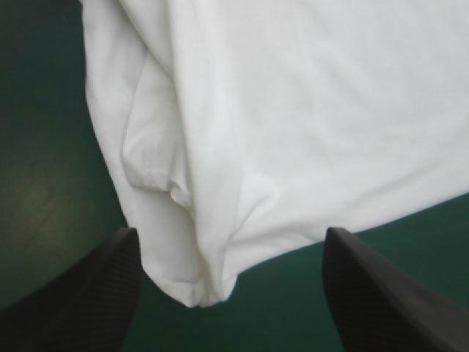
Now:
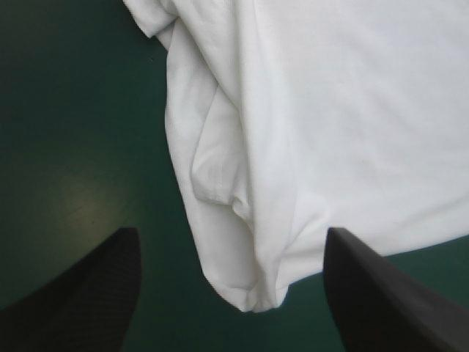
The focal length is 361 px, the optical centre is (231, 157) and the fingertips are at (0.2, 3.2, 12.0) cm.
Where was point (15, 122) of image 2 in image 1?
out of view
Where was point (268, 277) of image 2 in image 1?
[213, 268]
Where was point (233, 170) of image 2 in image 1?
[170, 152]
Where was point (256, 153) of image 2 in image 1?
[193, 131]
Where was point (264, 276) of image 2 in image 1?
[209, 268]
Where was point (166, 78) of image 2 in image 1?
[84, 40]
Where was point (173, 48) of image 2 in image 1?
[89, 2]
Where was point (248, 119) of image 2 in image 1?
[183, 92]
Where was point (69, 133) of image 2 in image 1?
out of view
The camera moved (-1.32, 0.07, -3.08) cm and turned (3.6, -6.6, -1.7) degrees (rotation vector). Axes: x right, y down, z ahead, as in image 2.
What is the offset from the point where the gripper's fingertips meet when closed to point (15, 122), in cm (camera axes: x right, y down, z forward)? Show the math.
Match in image 1: out of view, so can't triangulate
Depth ≈ 26.8 cm
Right of the camera ≈ -15.8 cm
Down from the camera ≈ -2.6 cm
Offset = (right, down, depth) - fingertips = (-15.8, -2.6, 26.8) - (0.2, 3.2, 12.0) = (-16.0, -5.8, 14.8) cm
Would the fingertips close on that exact spot? no
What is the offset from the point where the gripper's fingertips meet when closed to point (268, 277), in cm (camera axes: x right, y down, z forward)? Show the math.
Match in image 1: (213, 268)
Lens distortion: small
Without the rotation = (213, 268) rotated by (-3.6, 6.6, 1.7) degrees = (251, 293)
Shift in x = 251 - 268 = -17 px
Pixels from centre = 251 - 231 = 20 px
Depth = (focal length · move right - pixels from centre · move ahead) / shift = (361 · (-1.32) - 20 · (-3.08)) / (-17) = (-476.52 - (-61.6)) / (-17) = -414.92 / (-17) = 24.4 cm
Right of the camera = (x - centre x) · depth / focal length = (268 - 231) · 24.4 / 361 = 2.5 cm
Down from the camera = (y - centre y) · depth / focal length = (277 - 157) · 24.4 / 361 = 8.1 cm
Offset = (right, down, depth) - fingertips = (2.5, 8.1, 24.4) - (0.2, 3.2, 12.0) = (2.3, 4.9, 12.4) cm
Would the fingertips close on that exact spot? no
